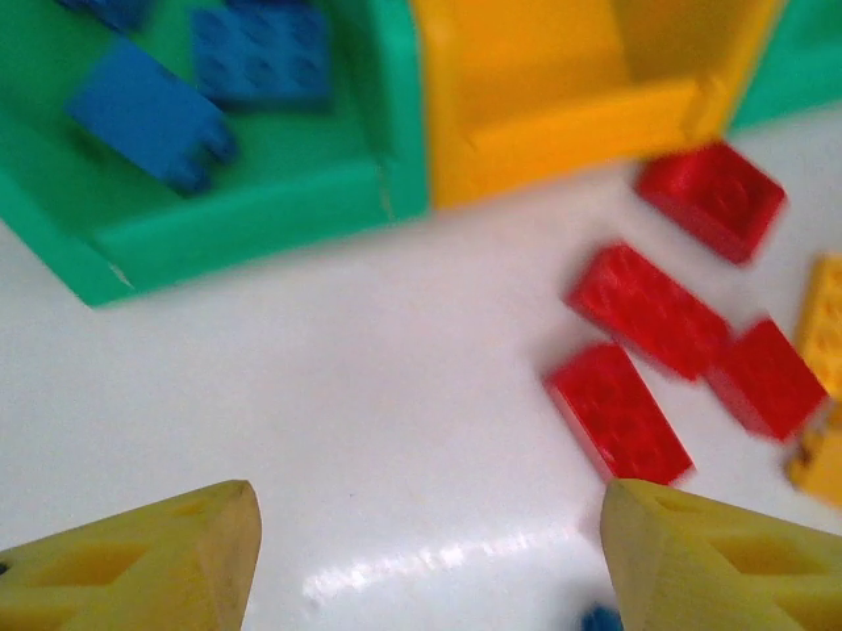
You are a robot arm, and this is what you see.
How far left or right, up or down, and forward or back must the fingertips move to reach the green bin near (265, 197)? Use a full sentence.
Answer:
Using the gripper's own axes, the move from the fingertips to the green bin near (265, 197) is 51 millimetres to the left, 35 millimetres up and 93 millimetres forward.
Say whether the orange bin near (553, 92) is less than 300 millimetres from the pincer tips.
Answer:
yes
